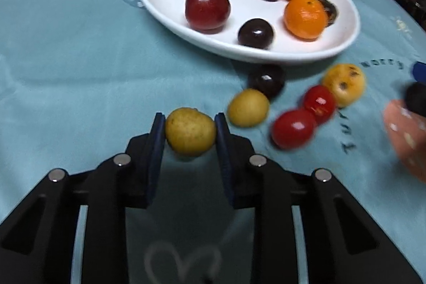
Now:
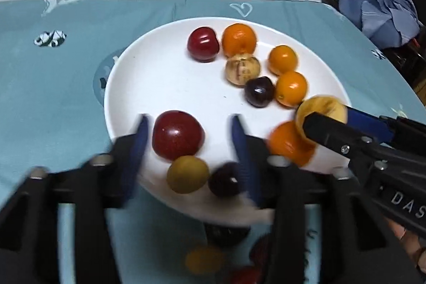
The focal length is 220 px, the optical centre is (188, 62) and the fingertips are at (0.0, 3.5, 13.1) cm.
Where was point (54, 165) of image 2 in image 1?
[84, 57]
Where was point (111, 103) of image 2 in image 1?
out of view
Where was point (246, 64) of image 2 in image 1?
out of view
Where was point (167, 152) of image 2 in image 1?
[200, 13]
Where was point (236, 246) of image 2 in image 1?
[275, 98]
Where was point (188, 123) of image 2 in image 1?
out of view
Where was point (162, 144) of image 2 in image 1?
[195, 6]
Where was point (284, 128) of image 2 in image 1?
out of view
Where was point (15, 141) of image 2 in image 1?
[41, 49]
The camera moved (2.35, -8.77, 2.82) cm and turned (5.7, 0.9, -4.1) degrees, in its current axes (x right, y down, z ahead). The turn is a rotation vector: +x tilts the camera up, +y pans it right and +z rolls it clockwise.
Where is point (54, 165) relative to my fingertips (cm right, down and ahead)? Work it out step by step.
Same point in image 1: (84, 57)
Lens distortion: too large to triangulate
Depth by eye ≈ 15.5 cm
Right of the camera ≈ -12.1 cm
Down from the camera ≈ 9.3 cm
Offset = (right, down, depth) − fingertips = (-12.1, 9.3, 15.5) − (0.0, 3.5, 13.1) = (-12.1, 5.8, 2.4) cm
Is that point where the fingertips would close? no
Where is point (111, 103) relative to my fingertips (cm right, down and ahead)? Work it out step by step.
Same point in image 1: out of view, so can't triangulate
Depth by eye ≈ 18.0 cm
Right of the camera ≈ -6.7 cm
Down from the camera ≈ 3.6 cm
Offset = (right, down, depth) − fingertips = (-6.7, 3.6, 18.0) − (0.0, 3.5, 13.1) = (-6.7, 0.1, 4.9) cm
Is that point where the fingertips would close? no
